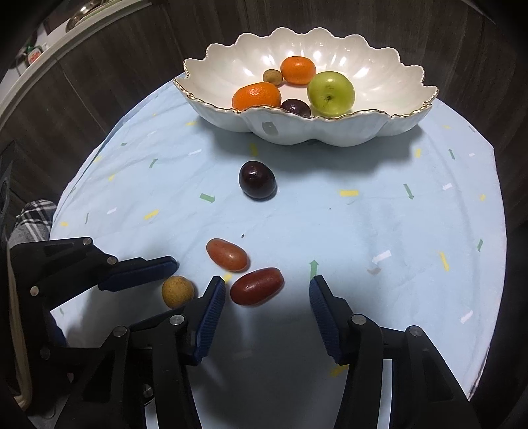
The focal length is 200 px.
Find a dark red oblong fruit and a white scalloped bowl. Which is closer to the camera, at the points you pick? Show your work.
Dark red oblong fruit: pixel (257, 285), depth ≈ 11.6 cm
White scalloped bowl: pixel (393, 100), depth ≈ 16.7 cm
Depths: 11.6 < 16.7
Closer to the camera: dark red oblong fruit
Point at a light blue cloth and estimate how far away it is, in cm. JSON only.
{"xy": [268, 373], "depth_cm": 10.2}
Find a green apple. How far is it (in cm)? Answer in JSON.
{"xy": [330, 93], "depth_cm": 15.1}
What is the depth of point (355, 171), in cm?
15.6
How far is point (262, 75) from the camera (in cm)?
23.7
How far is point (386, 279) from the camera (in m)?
0.116
